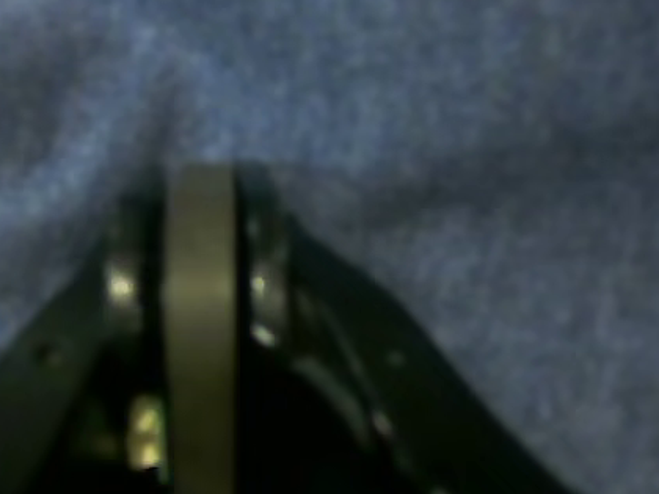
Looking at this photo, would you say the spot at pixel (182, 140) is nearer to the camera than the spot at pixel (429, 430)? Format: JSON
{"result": false}

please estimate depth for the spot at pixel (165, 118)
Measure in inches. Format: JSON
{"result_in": 4.4}

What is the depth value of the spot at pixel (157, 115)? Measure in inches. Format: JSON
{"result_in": 4.4}

